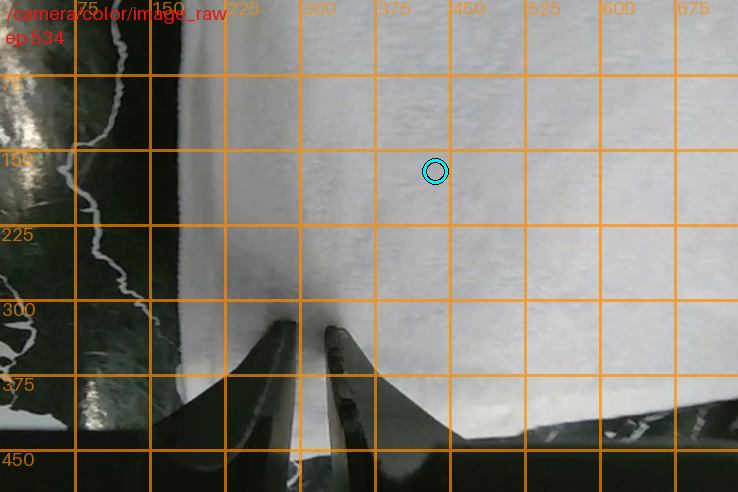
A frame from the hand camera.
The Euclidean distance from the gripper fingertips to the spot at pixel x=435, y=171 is 2.1 inches.
